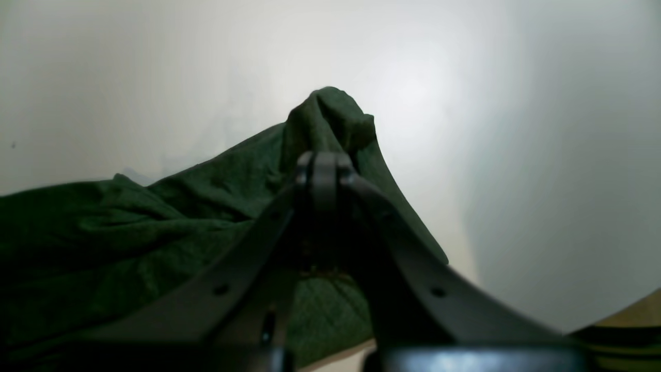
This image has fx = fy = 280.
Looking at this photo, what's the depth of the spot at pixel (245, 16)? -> around 0.308 m
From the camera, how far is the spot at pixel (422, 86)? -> around 0.293 m
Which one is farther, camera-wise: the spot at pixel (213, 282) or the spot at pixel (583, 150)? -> the spot at pixel (583, 150)
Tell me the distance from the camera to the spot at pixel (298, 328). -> around 0.204 m
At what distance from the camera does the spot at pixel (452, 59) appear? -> around 0.308 m
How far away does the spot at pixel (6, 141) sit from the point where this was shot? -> around 0.249 m
